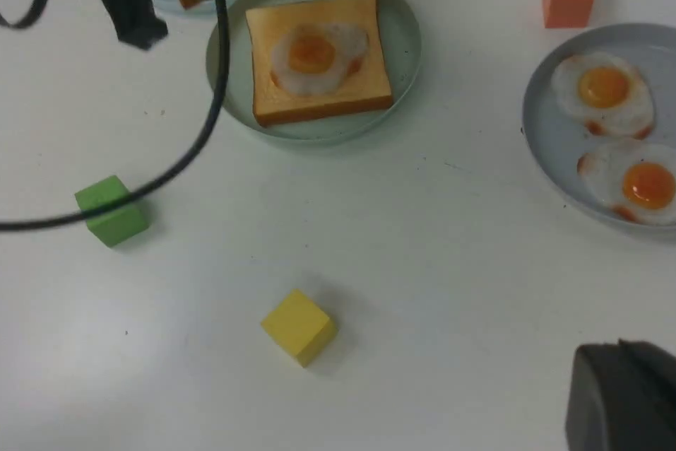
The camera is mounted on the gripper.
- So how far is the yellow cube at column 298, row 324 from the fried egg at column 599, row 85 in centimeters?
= 30.7
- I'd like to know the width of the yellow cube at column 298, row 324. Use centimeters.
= 4.4
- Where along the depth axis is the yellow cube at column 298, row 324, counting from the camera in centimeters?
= 43.1
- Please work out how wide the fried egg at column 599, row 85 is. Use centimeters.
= 7.5
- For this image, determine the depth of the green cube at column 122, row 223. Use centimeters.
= 49.1
